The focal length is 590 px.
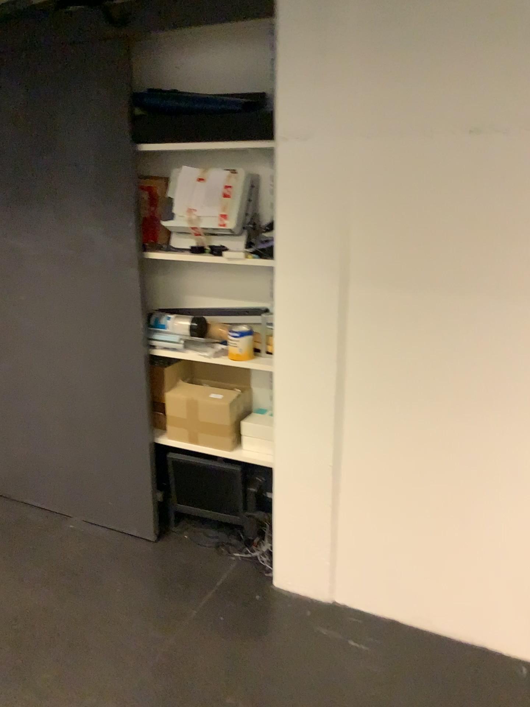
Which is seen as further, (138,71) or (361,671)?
(138,71)

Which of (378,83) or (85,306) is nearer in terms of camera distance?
(378,83)

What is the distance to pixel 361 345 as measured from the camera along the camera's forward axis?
75.6 inches

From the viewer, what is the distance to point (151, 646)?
2010 millimetres

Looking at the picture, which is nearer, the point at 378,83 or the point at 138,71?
the point at 378,83

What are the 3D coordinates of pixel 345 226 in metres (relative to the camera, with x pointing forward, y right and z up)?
(1.84, 0.25, 0.37)

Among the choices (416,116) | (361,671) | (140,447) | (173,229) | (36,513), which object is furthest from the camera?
(36,513)

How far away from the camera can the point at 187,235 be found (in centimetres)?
226

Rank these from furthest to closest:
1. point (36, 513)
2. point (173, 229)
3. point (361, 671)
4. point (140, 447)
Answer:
point (36, 513)
point (140, 447)
point (173, 229)
point (361, 671)

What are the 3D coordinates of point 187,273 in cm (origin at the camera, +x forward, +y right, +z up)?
(255, -33, 31)

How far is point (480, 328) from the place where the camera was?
68.2 inches

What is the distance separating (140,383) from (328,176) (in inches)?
46.0

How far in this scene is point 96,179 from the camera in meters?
2.24

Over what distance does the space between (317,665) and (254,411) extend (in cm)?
93

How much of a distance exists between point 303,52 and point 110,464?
5.97ft

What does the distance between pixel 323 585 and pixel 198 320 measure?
1168 mm

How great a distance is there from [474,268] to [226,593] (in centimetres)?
152

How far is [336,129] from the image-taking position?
69.5 inches

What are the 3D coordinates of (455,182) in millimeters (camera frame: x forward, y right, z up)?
(1672, 547, 466)

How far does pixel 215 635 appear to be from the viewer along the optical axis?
2.06 metres

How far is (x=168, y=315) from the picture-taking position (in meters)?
2.60

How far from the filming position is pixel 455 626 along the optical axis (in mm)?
2020

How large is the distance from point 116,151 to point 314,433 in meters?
1.26
